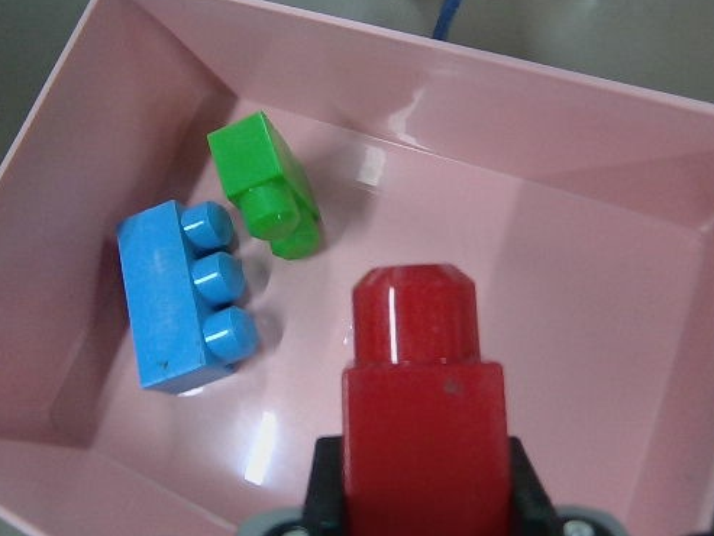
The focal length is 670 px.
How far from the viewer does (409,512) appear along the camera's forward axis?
12.5cm

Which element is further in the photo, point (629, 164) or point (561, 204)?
point (561, 204)

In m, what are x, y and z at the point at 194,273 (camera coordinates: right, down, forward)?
(-0.085, 0.003, 0.354)

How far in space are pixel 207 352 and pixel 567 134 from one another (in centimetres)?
20.0

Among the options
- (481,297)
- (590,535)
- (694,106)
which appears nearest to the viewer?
(590,535)

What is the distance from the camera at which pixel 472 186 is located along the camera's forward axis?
0.362 m

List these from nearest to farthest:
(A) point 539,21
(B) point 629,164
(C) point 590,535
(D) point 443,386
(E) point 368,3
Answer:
(C) point 590,535, (D) point 443,386, (B) point 629,164, (A) point 539,21, (E) point 368,3

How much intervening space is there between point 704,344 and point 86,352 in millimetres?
319

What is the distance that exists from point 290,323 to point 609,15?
25.3 cm

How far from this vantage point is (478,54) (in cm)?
26.4

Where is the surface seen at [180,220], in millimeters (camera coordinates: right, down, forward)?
(-96, -26, 366)

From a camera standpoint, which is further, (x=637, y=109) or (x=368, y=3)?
(x=368, y=3)

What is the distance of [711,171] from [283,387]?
22.6cm

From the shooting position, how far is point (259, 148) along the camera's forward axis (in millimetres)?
327

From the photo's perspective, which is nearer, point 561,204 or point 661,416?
point 661,416

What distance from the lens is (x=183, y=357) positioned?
33.7 centimetres

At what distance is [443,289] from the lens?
142 millimetres

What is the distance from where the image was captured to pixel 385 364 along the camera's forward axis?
0.454 ft

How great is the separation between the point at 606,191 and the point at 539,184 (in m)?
0.036

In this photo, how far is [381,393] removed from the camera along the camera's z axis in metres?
0.132

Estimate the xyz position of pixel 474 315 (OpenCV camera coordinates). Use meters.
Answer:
(0.025, 0.010, 0.146)

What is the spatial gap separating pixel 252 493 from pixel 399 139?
20.2 cm

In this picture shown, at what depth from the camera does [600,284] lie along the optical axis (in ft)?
1.084
